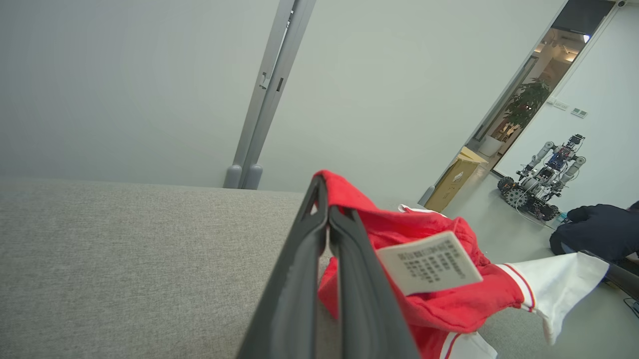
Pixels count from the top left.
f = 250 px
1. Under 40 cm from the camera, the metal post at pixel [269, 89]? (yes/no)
no
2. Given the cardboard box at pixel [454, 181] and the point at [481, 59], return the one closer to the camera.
point at [481, 59]
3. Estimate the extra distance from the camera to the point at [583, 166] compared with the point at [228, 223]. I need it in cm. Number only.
195.0
